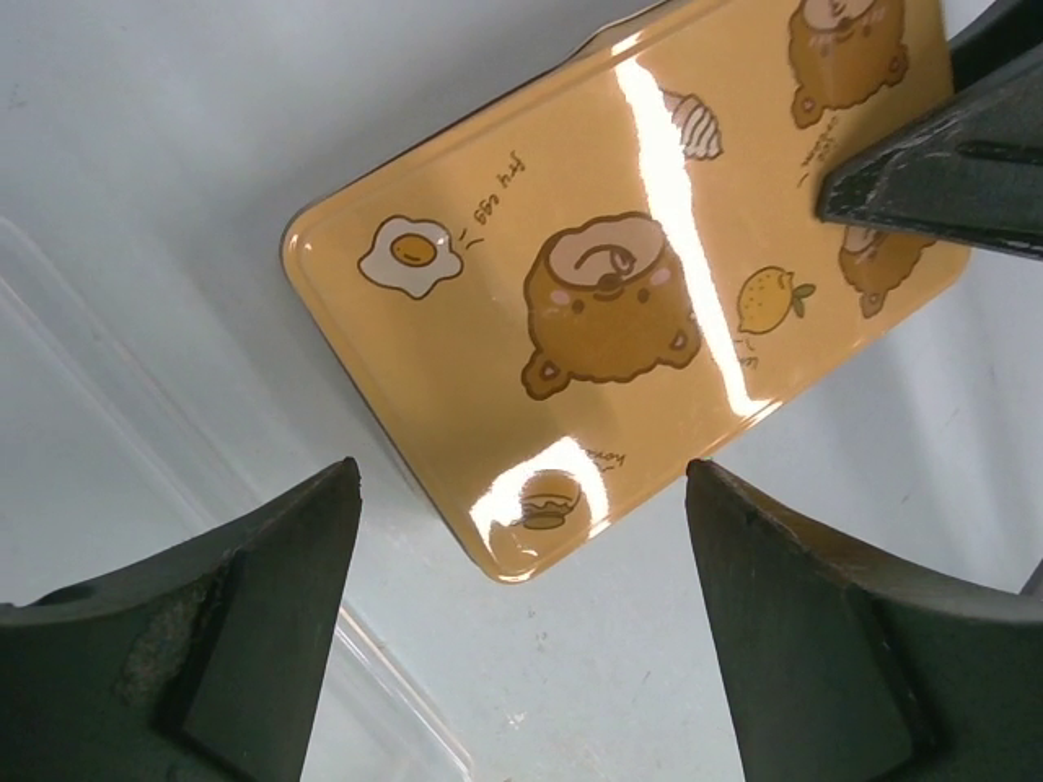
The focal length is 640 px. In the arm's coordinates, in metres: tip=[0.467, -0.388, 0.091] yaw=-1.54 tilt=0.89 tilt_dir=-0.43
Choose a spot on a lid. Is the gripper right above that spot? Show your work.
Lid: at (618, 311)
Where the gripper would land: (491, 460)
Offset right in the image ≈ 0.035 m
Offset up in the image ≈ 0.038 m
Image right, in the arm's axes = (cos(yaw), sin(yaw)) = (cos(-1.54), sin(-1.54)) = (0.031, -1.000)
Image up, in the arm's axes = (-sin(yaw), cos(yaw)) = (1.000, 0.031)
Move = offset right * image right + offset up * image up = 0.035 * (0.031, -1.000) + 0.038 * (1.000, 0.031) = (0.039, -0.034) m
Target = tip + move = (0.467, -0.388) + (0.039, -0.034) = (0.506, -0.422) m
Length of the move = sqrt(0.039^2 + (-0.034)^2) = 0.052 m
Lined up (within 0.02 m)? 0.052 >= 0.02, so no
